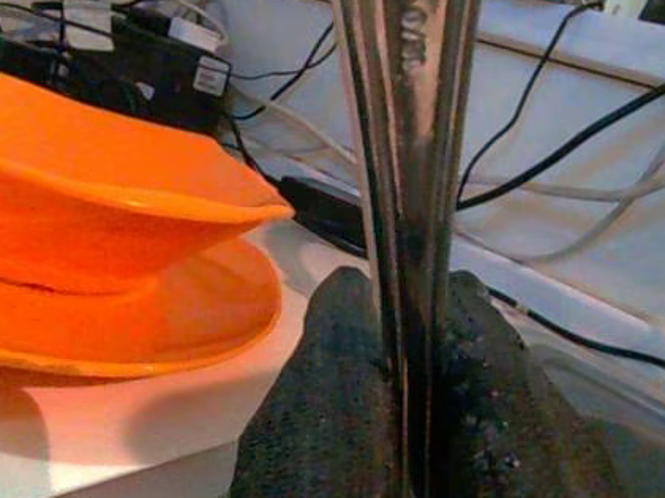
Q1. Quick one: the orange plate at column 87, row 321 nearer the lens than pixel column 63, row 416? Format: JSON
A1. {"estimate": false}

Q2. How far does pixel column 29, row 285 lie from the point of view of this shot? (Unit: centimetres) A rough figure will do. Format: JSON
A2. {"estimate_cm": 25}

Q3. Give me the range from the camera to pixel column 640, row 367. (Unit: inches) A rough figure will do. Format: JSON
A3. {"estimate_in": 17}

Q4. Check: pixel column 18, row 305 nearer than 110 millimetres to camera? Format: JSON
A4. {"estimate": false}

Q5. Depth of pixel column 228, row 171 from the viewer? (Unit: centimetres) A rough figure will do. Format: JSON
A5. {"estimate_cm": 33}

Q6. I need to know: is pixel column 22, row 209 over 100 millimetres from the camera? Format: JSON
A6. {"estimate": true}

